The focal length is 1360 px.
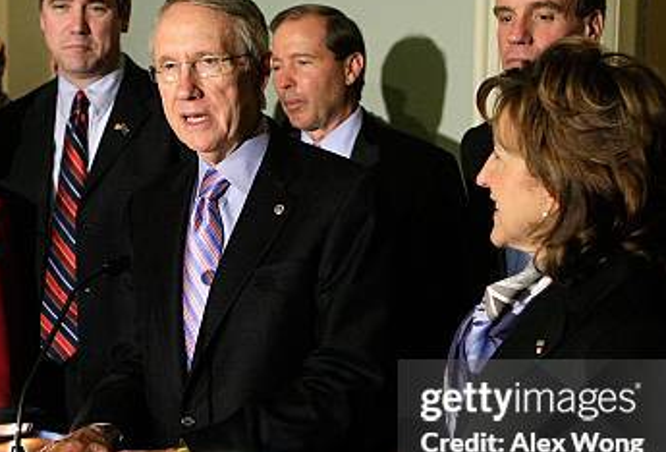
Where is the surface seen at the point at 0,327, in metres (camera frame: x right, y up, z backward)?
(-0.67, -0.20, -2.71)

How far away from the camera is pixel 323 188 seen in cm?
210

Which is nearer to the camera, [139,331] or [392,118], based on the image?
[139,331]

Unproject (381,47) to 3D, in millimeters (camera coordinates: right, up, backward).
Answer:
(158, 587, -4497)

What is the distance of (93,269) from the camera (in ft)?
9.16

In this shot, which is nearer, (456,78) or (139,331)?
(139,331)

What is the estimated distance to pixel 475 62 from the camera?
422cm

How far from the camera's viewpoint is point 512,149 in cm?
168

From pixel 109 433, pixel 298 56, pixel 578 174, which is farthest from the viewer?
pixel 298 56

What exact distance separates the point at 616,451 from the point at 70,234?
1745 mm

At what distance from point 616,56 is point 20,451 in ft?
2.83

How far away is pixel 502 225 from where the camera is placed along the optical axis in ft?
5.61

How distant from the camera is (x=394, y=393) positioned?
2100 mm

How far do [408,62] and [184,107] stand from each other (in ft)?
7.95

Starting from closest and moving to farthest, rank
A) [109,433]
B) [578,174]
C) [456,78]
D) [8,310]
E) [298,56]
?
[578,174]
[109,433]
[8,310]
[298,56]
[456,78]

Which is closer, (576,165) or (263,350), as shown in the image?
(576,165)

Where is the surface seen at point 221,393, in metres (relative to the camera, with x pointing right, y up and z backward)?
(-0.17, -0.25, -2.03)

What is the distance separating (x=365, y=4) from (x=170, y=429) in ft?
8.83

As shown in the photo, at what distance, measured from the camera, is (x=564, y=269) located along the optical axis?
1624mm

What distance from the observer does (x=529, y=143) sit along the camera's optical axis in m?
1.65

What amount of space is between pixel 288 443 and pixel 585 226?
1.84ft

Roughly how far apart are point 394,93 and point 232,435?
2.70 metres

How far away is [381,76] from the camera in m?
4.50
